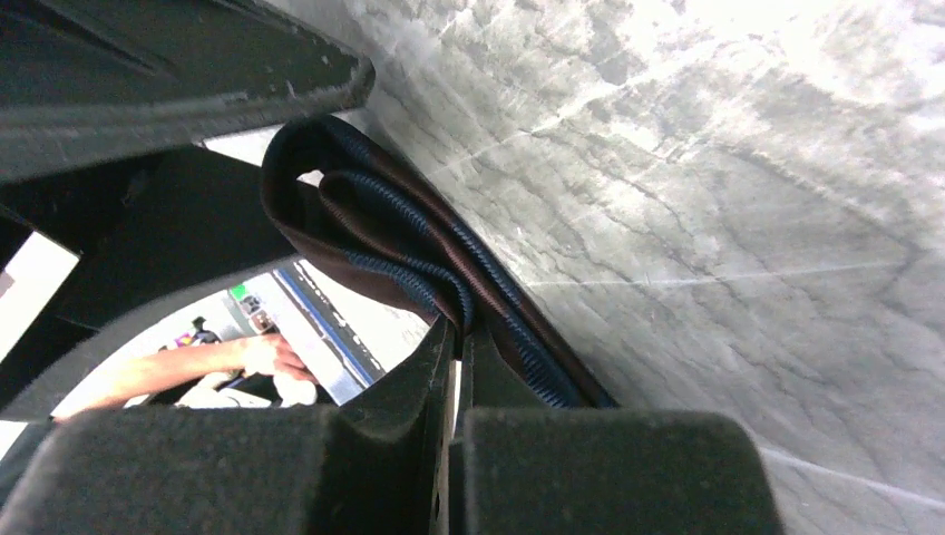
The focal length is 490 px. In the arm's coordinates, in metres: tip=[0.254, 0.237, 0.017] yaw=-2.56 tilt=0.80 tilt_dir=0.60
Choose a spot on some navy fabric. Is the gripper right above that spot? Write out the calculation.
Navy fabric: pixel (372, 225)
Going straight down, the gripper lands at: (481, 310)
Error right in the image ~ -0.027 m
Error up in the image ~ 0.030 m
Image right, in the arm's axes = (cos(yaw), sin(yaw)) = (cos(-2.56), sin(-2.56)) = (-0.836, -0.549)
Image up, in the arm's axes = (-sin(yaw), cos(yaw)) = (0.549, -0.836)
Move = error right * image right + error up * image up = -0.027 * (-0.836, -0.549) + 0.030 * (0.549, -0.836) = (0.039, -0.010) m
Target = tip + move = (0.254, 0.237) + (0.039, -0.010) = (0.293, 0.227) m
Distance to move = sqrt(0.039**2 + (-0.010)**2) = 0.040 m
Lined up (within 0.02 m)? 0.040 >= 0.02, so no
